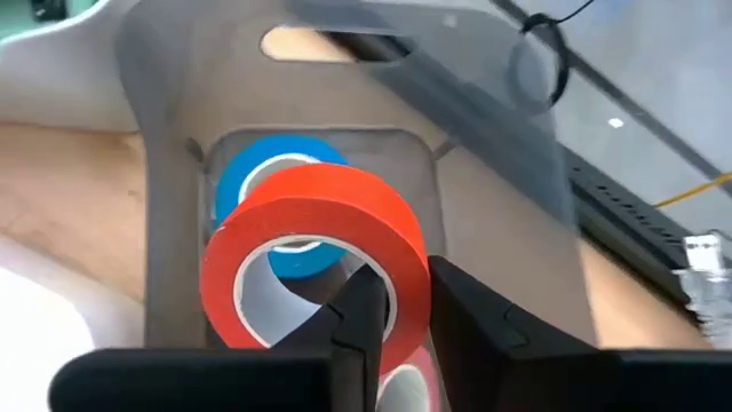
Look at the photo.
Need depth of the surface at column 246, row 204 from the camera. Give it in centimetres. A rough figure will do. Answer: 9
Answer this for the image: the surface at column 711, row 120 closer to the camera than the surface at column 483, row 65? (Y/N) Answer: N
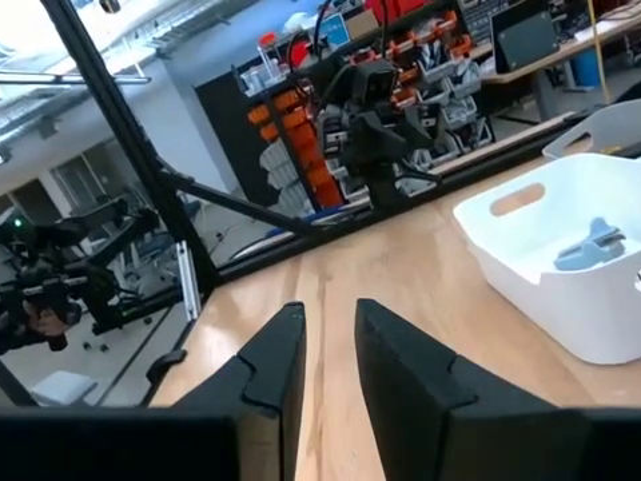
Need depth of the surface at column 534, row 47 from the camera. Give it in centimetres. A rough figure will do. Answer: 216
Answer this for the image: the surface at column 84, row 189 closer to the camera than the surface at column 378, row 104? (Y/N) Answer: N
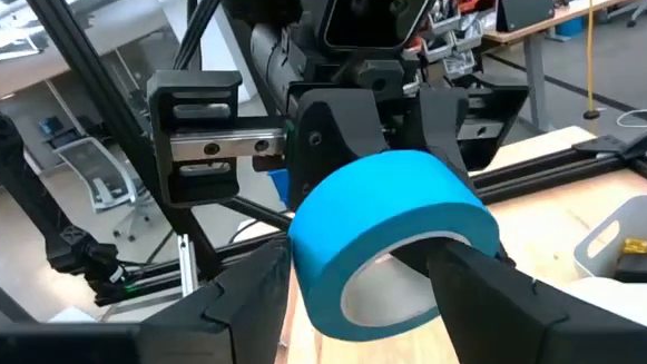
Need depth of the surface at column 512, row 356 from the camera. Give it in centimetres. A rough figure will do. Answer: 7
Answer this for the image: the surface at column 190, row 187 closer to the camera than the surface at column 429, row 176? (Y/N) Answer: N
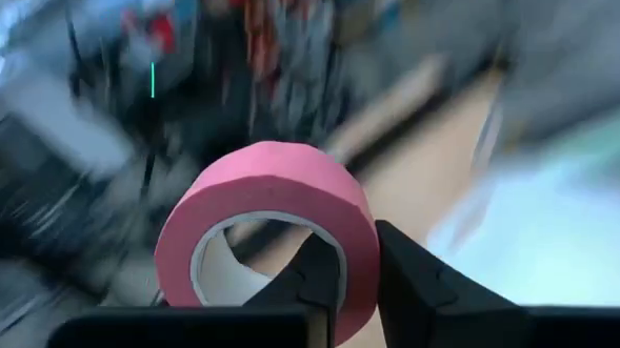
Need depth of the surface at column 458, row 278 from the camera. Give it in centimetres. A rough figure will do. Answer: 7
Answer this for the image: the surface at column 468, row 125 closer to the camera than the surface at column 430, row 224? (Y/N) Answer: N
